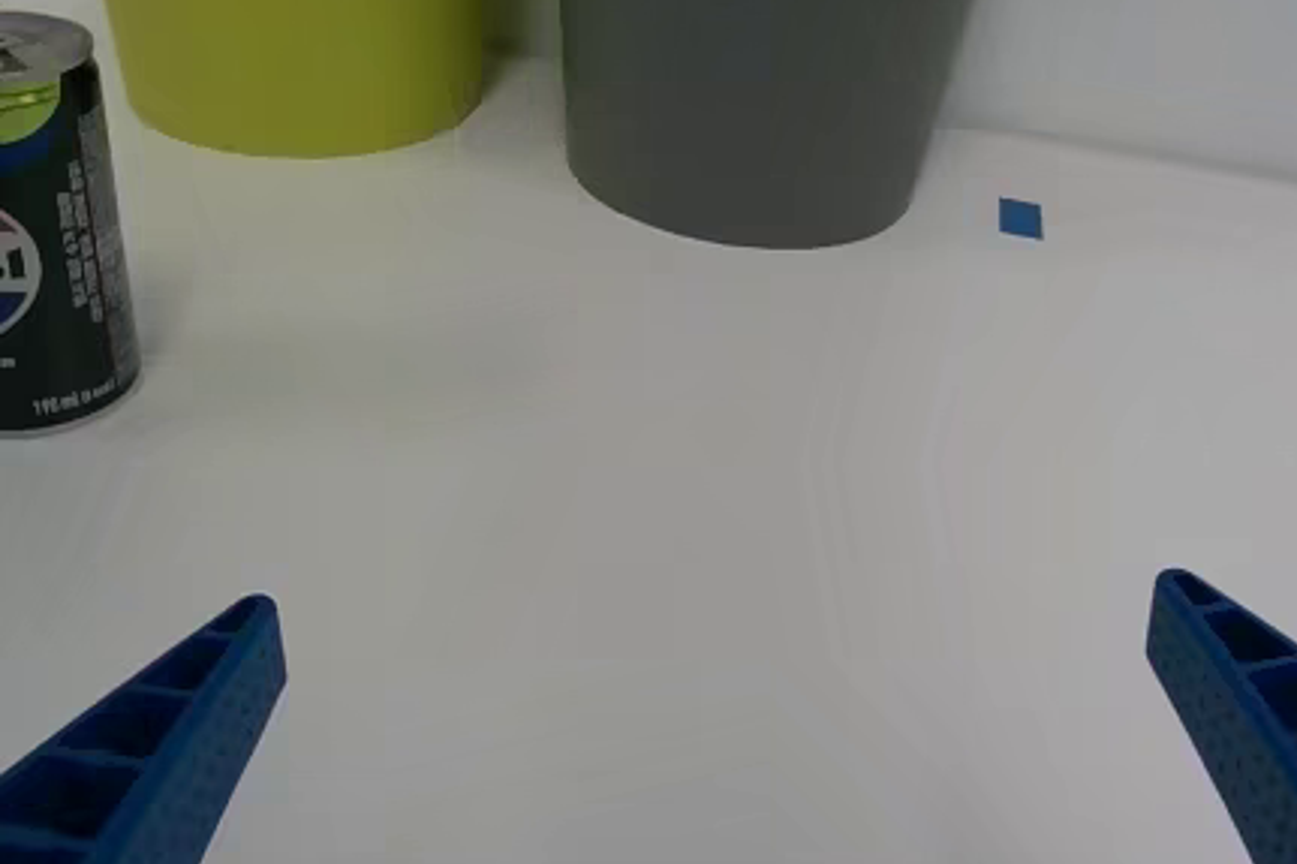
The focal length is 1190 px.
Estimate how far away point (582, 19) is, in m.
0.464
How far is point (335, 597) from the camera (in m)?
0.286
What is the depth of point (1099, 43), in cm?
59.6
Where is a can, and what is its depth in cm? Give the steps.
Pixel: (67, 323)
Edge pixels: (69, 22), (69, 422)
Size in the image = 422 - 22 = 400 px
Real size ≈ 10.8 cm
Distance from the camera = focal length × real size / size in the image = 1190 × 10.8 / 400 = 32.1 cm
